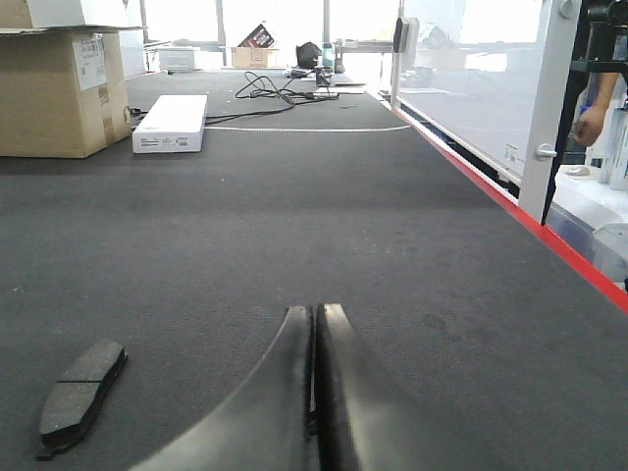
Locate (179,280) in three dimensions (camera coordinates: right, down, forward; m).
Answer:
(-0.148, 0.066, 0.540)

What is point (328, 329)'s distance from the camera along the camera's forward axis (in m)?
0.10

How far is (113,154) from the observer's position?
1.06 metres

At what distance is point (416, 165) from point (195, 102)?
0.73 metres

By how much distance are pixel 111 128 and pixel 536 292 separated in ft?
3.19

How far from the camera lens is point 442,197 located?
0.81m

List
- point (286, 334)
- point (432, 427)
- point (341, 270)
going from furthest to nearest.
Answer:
point (341, 270), point (286, 334), point (432, 427)

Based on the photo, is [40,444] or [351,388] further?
[40,444]

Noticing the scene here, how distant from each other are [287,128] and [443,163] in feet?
1.70

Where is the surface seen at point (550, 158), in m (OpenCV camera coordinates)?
(0.363, -0.095, 0.740)

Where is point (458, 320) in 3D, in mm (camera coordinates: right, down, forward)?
(143, 97, 472)

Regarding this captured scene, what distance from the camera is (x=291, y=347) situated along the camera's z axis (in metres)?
0.10

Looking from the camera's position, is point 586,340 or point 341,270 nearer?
point 586,340

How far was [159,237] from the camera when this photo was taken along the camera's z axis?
647 mm

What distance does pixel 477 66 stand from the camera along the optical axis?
1.04 m

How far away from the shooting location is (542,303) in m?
0.50

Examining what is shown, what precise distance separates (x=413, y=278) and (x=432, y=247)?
0.09m

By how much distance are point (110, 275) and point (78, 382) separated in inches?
7.71

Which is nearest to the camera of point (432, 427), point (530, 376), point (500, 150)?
point (432, 427)

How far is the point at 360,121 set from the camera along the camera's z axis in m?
1.50

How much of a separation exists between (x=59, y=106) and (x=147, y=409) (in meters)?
0.81

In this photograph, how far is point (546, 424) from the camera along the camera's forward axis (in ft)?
1.15

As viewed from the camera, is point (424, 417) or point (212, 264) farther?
point (212, 264)
